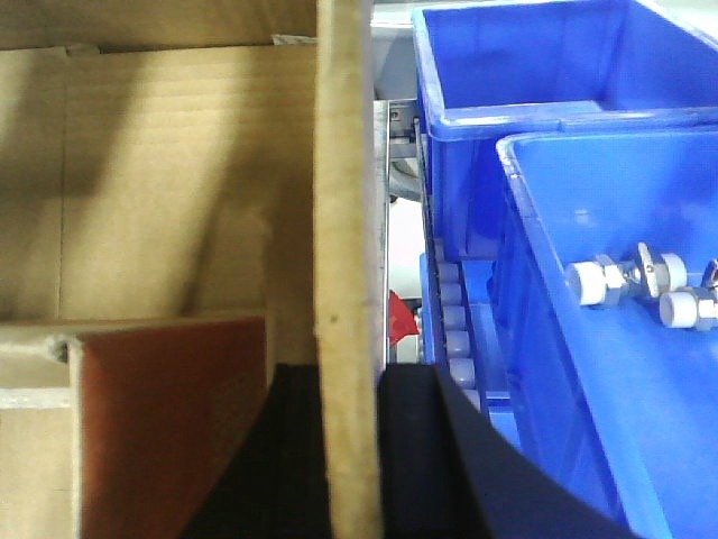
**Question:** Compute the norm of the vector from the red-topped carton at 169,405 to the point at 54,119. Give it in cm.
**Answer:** ~19.0 centimeters

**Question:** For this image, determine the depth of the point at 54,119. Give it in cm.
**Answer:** ~29.0 centimeters

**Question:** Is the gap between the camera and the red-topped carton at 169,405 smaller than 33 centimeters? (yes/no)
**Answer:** yes

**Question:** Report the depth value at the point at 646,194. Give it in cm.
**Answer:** ~51.5 centimeters

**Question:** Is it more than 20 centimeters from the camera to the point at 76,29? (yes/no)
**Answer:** yes

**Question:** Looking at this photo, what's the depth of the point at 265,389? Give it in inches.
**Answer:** ~9.8 inches

